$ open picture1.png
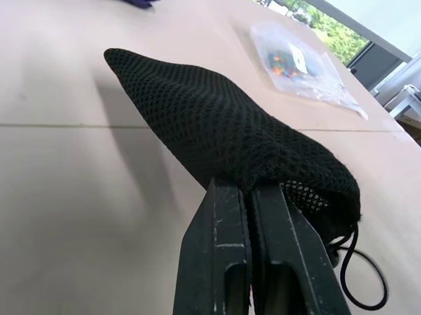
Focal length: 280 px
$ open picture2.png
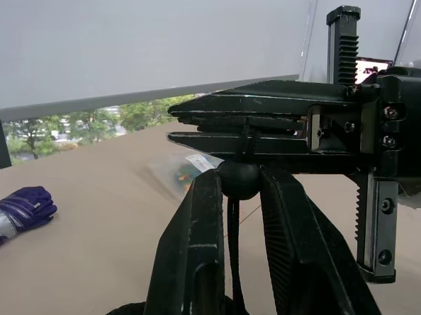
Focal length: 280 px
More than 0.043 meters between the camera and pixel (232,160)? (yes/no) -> yes
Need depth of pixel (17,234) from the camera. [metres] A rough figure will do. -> 0.34 meters
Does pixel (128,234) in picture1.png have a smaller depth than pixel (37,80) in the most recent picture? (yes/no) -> yes
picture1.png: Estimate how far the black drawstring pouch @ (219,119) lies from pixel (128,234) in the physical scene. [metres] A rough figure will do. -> 0.09 meters
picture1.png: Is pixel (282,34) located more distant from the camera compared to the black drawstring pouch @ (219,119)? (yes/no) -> yes
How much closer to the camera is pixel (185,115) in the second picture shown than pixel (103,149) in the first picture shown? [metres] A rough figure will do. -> 0.08 meters
